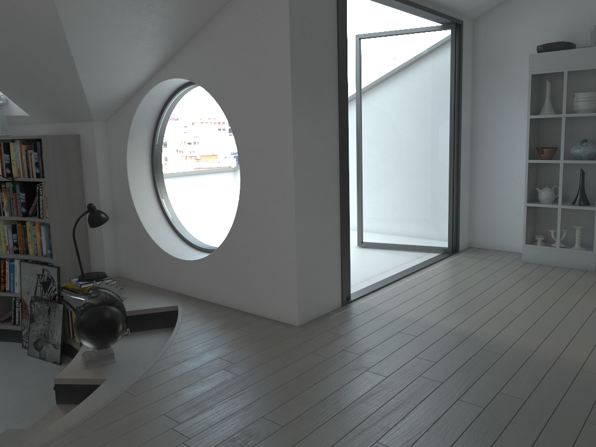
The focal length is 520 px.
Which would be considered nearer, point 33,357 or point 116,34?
point 116,34

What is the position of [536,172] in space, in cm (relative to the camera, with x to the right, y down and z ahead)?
(1150, -171, 2483)

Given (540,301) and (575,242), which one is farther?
(575,242)

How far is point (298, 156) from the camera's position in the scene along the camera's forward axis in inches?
135

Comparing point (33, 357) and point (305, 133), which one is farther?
point (33, 357)

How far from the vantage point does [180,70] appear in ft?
13.1

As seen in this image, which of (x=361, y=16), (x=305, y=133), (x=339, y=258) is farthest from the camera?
(x=361, y=16)

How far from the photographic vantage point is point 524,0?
5.14 m

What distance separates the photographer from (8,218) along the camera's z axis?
4996mm

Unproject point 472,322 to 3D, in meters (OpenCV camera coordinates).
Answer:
(1.19, 0.78, 3.53)

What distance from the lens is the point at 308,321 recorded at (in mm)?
3626

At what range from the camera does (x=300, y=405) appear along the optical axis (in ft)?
8.20

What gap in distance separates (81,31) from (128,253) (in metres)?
2.18

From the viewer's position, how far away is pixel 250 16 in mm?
3461

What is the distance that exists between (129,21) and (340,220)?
199cm

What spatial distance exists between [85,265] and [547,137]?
80.0ft

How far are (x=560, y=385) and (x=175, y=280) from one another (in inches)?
117

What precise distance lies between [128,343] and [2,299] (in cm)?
242

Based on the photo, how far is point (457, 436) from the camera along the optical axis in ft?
7.25

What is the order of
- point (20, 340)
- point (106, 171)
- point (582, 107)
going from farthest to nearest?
point (582, 107)
point (20, 340)
point (106, 171)

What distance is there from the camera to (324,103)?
3.59 m

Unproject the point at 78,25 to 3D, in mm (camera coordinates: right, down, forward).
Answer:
(-1378, -1145, 3245)

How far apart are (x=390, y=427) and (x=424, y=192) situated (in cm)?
2521
